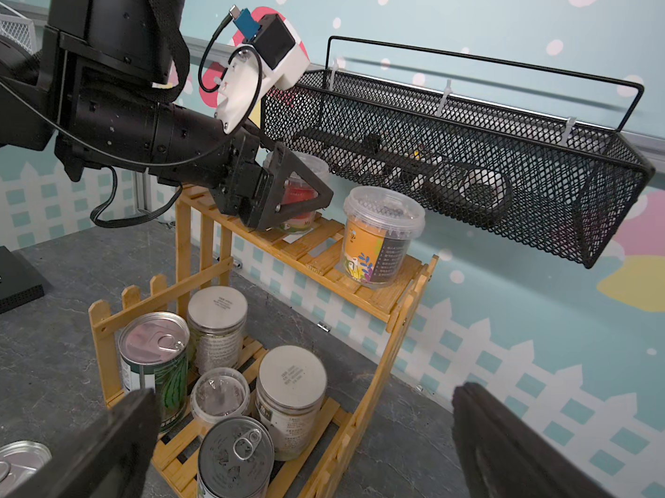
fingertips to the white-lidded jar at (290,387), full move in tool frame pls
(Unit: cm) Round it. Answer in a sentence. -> It's 2 centimetres to the left, 23 centimetres down and 19 centimetres forward.
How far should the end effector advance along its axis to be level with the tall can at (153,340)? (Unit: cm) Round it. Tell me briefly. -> 21 centimetres more.
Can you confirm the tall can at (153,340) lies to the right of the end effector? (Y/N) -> N
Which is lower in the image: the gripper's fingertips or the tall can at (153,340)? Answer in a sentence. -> In the image, the gripper's fingertips appear lower than the tall can at (153,340).
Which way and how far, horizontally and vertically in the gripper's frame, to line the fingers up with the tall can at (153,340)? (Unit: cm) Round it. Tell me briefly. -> You'd move 18 centimetres to the left and 18 centimetres down.
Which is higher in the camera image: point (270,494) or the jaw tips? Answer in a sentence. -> The jaw tips are higher in the camera image.
